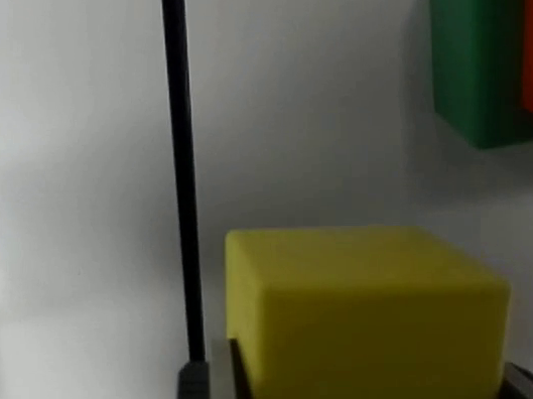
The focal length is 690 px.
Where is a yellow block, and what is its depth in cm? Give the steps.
Location: (368, 314)
Edges: (246, 369), (501, 365)
Apparent span = √((501 − 246)² + (369 − 365)²) = 255 px
True span ≈ 5.2 cm
Depth = focal length × true span / apparent span = 690 × 5.2 / 255 = 14.1 cm
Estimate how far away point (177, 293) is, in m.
0.287
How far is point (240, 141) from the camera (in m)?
0.255
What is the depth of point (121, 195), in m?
0.269
